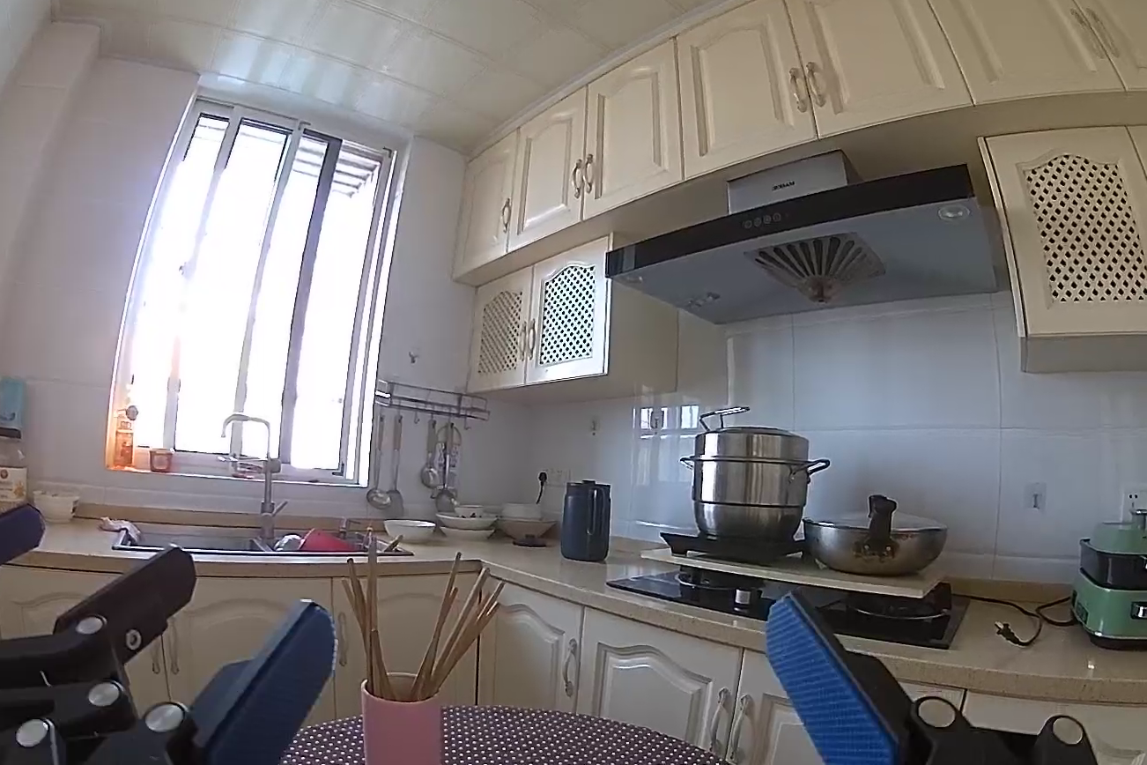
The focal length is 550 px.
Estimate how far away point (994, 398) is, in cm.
95.6
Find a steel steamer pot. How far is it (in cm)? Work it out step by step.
Pixel: (750, 471)
Endpoints: (718, 536), (770, 428)
Size in pixels = √((770 - 718)² + (536 - 428)²) = 120 px
Real size ≈ 26.1 cm
Distance = focal length × real size / size in pixels = 550 × 26.1 / 120 = 119.6 cm
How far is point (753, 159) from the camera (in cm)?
105.1
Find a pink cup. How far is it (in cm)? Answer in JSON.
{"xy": [403, 734], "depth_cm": 45.2}
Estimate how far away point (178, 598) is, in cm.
12.2
